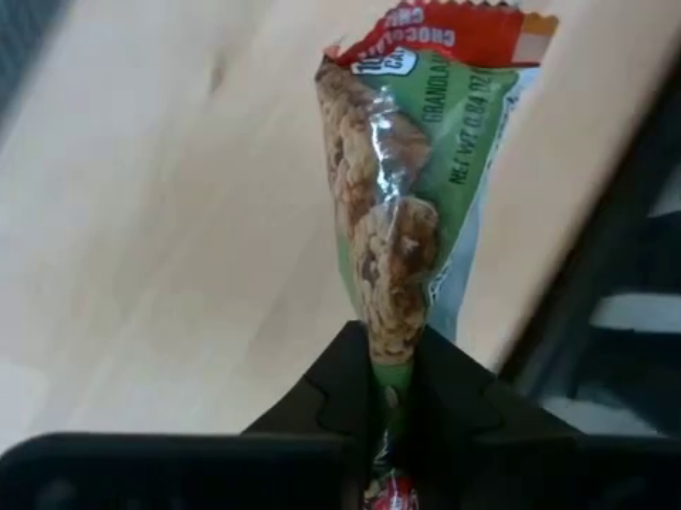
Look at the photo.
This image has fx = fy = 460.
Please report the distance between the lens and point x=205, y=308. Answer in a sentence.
The camera is separated from point x=205, y=308 by 0.153 meters.
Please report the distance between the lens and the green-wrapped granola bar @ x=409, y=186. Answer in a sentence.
The camera is separated from the green-wrapped granola bar @ x=409, y=186 by 0.079 meters.
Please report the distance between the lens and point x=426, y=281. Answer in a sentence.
The camera is separated from point x=426, y=281 by 0.078 meters.
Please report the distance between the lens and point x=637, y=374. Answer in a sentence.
The camera is separated from point x=637, y=374 by 0.213 meters.
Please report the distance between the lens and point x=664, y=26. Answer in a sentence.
The camera is separated from point x=664, y=26 by 0.201 meters.
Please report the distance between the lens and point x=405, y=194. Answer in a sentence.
The camera is separated from point x=405, y=194 by 0.079 meters.
